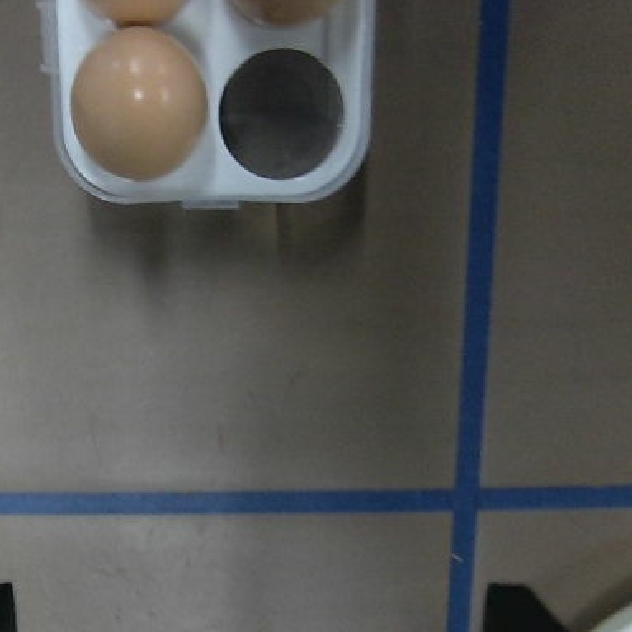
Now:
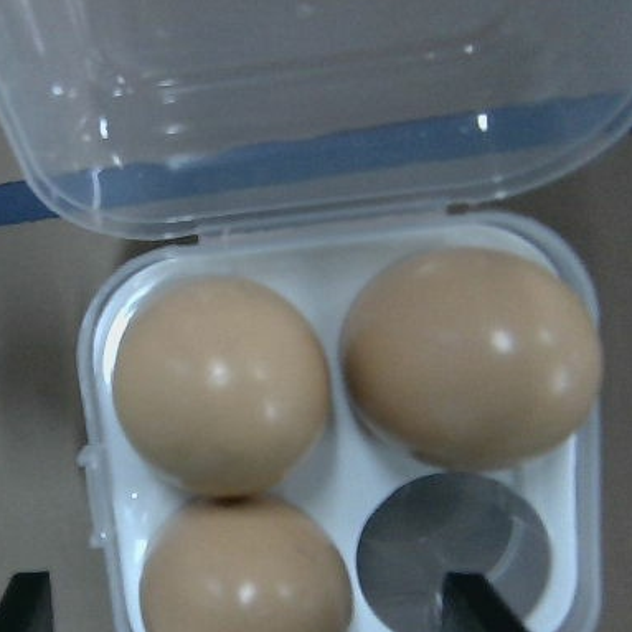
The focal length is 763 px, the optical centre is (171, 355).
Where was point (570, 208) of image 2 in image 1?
out of view
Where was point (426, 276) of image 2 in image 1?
out of view
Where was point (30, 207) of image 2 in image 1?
out of view
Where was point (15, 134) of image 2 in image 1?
out of view
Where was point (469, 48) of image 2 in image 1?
out of view
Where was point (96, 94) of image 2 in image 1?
out of view
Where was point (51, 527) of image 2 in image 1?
[14, 106]
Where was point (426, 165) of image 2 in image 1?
out of view
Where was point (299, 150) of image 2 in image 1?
out of view
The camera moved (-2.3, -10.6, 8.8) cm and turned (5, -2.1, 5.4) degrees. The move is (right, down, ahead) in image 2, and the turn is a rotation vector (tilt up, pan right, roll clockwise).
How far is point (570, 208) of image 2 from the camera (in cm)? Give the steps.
Same point in image 1: out of view, so can't triangulate
Depth by eye: about 17.7 cm
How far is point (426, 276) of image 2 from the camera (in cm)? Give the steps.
Same point in image 1: out of view, so can't triangulate
Depth by eye: about 13.8 cm
